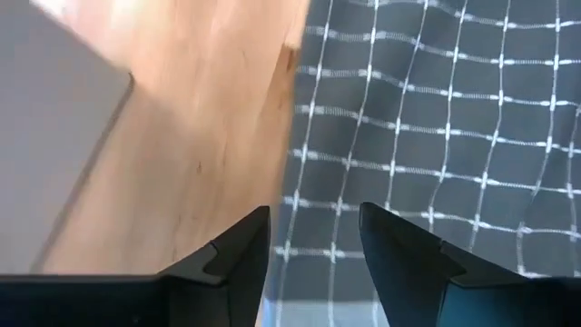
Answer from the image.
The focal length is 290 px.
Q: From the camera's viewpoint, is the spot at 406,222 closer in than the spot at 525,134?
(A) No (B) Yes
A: (B) Yes
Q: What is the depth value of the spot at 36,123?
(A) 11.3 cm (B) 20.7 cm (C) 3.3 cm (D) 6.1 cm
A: (B) 20.7 cm
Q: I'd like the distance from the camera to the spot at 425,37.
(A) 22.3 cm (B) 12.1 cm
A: (A) 22.3 cm
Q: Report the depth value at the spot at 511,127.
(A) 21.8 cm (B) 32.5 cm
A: (A) 21.8 cm
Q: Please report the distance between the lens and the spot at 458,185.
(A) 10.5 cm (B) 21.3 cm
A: (B) 21.3 cm
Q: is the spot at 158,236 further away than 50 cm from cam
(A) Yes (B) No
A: (B) No
